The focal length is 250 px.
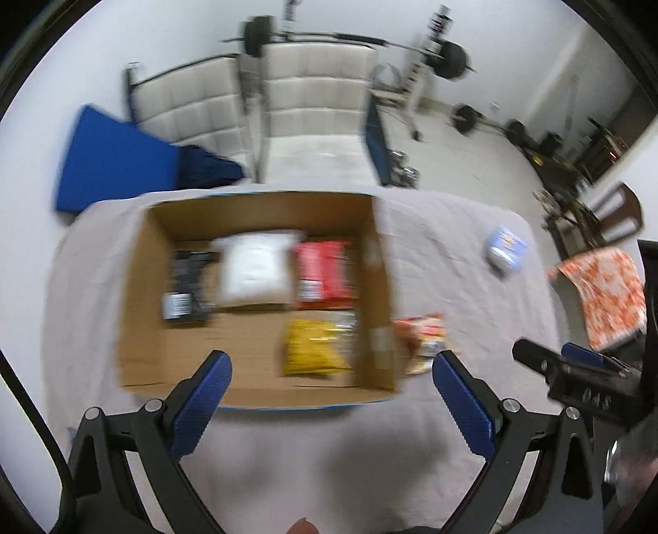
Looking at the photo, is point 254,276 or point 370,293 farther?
point 370,293

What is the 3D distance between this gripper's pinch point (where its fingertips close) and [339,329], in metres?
0.238

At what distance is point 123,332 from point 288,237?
271 mm

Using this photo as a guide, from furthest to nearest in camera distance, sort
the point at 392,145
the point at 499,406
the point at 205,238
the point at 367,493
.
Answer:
the point at 392,145 → the point at 205,238 → the point at 367,493 → the point at 499,406

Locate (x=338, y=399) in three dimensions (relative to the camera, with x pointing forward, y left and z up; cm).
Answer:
(25.5, -0.9, -13.3)

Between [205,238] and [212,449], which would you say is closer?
[212,449]

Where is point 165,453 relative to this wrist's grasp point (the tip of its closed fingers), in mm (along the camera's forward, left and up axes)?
(-85, 46, -14)

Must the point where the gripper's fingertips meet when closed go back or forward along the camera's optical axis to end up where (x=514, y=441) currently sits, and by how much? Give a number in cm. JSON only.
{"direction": "back", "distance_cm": 8.3}

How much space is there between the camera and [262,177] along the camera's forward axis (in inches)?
32.62

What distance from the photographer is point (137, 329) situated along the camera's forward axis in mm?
263

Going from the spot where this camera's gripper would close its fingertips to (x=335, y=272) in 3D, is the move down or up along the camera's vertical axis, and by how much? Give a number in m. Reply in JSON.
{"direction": "up", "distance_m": 0.043}

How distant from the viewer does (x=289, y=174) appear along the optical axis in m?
0.848

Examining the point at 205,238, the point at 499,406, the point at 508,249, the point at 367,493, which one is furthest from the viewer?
the point at 508,249

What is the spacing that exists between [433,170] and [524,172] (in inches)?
50.72

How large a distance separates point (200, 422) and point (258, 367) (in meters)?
0.274

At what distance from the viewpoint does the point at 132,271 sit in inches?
10.32

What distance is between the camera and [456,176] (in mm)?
1572

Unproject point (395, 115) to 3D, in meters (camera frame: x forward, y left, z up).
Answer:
(1.766, -0.543, 1.380)

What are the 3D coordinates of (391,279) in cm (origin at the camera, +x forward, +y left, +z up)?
(29.4, -7.2, -0.1)

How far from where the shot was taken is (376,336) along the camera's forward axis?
0.338 metres

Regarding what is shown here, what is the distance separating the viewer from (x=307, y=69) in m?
0.674

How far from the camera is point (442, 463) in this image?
30.3 cm

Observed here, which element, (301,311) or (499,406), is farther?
(301,311)

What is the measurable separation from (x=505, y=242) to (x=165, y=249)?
2.094 feet

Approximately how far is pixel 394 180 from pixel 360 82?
740 mm

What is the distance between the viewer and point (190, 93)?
0.579 meters

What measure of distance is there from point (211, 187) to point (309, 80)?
532 mm
